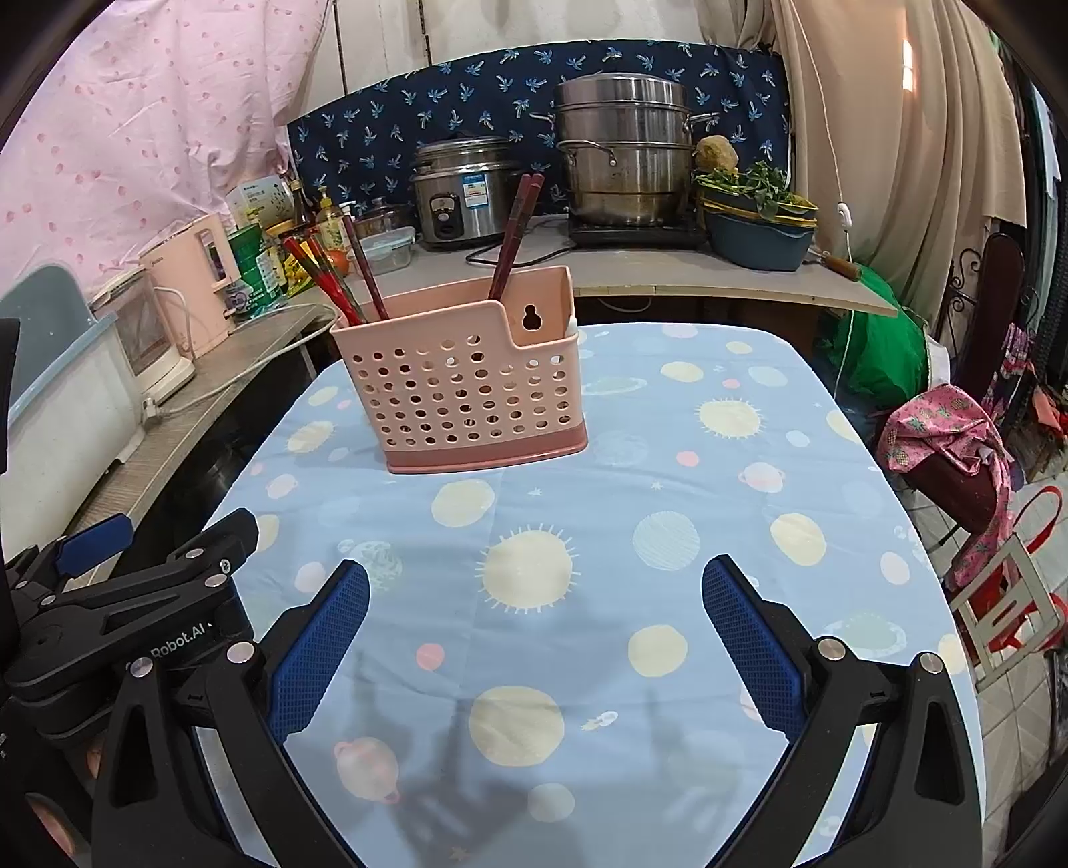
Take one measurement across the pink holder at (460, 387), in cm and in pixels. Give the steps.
True size ≈ 15.8 cm
Edge pixels: (447, 283), (479, 468)
Size in pixels = √((479 - 447)² + (468 - 283)²) = 188 px
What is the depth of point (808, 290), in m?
0.559
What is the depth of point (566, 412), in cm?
33.3
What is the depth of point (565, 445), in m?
0.352
